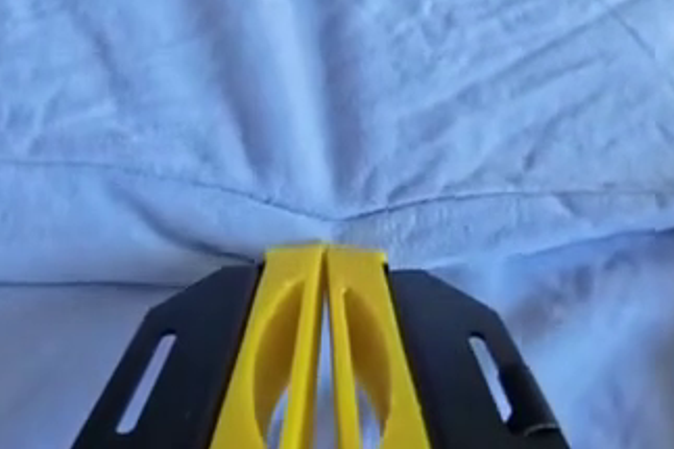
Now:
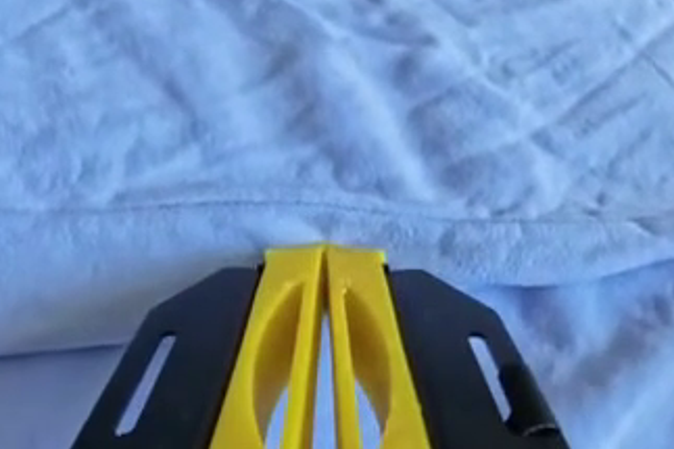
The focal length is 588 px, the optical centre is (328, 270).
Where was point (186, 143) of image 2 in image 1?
[103, 96]
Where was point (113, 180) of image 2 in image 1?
[33, 130]
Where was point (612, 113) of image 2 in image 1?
[560, 72]
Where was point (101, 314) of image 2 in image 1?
[7, 253]
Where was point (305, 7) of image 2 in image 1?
out of view
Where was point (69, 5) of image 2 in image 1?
out of view
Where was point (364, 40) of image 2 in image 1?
out of view
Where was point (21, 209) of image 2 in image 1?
out of view
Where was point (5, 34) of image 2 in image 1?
out of view
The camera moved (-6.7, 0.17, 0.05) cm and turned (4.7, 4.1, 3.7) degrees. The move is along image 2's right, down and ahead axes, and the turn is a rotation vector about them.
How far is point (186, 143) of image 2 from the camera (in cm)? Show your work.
In image 1: (103, 96)
Lens distortion: too large to triangulate
Depth ≈ 26.5 cm
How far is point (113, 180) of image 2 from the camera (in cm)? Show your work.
In image 1: (33, 130)
Lens distortion: too large to triangulate
Depth ≈ 25.1 cm
